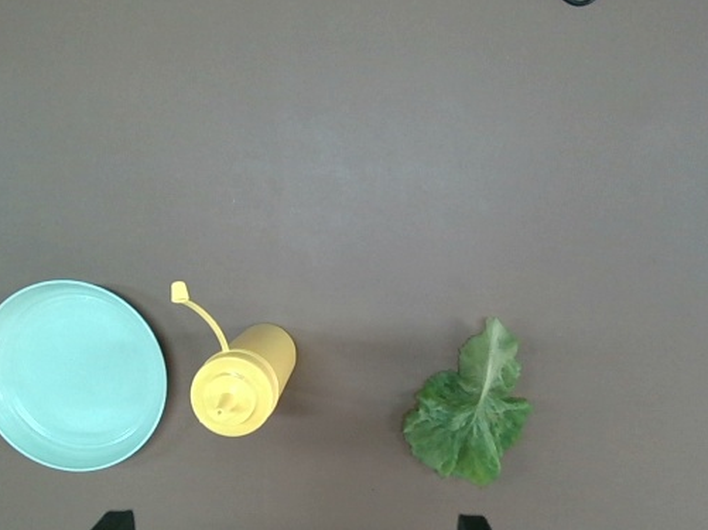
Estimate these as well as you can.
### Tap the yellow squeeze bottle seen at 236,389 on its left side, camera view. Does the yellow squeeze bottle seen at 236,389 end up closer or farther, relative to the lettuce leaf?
closer

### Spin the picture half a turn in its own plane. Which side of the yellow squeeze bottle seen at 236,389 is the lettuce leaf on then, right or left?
left

